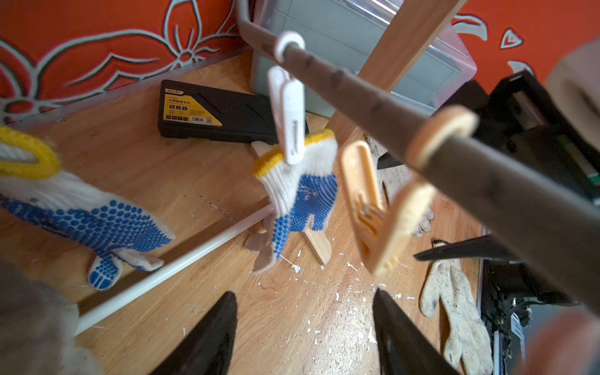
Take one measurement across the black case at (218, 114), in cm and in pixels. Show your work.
Actual size: about 9.1 cm
Opposite edges: (216, 141), (220, 89)
Apparent size = sqrt((220 - 216)^2 + (141 - 89)^2) = 52 px
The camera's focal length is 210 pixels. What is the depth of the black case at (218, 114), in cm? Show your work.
Distance = focal length * actual size / apparent size = 210 * 9.1 / 52 = 36.8 cm
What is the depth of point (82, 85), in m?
0.295
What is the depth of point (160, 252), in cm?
25.5
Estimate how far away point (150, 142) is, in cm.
30.4
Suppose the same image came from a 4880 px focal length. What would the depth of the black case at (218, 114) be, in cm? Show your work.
Distance = focal length * actual size / apparent size = 4880 * 9.1 / 52 = 854.0 cm
